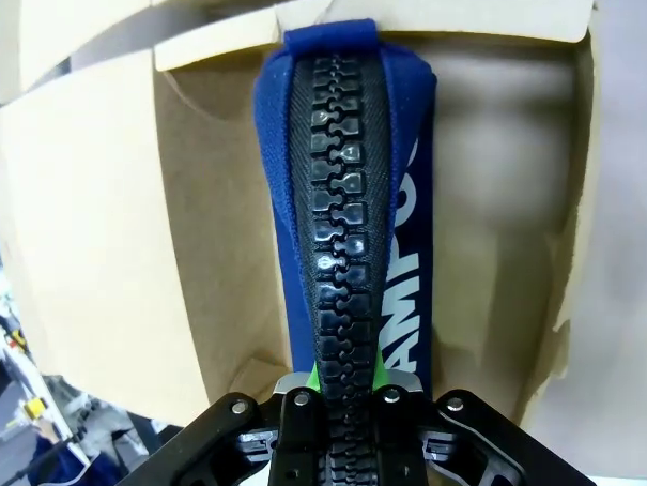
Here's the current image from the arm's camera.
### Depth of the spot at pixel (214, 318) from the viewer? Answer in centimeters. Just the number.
22.6

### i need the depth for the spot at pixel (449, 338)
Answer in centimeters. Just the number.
22.8

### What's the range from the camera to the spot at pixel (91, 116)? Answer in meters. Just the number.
0.184

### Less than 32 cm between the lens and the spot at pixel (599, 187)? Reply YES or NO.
YES

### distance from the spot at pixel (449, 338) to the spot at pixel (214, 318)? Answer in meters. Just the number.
0.144

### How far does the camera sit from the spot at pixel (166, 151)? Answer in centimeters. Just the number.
18.1

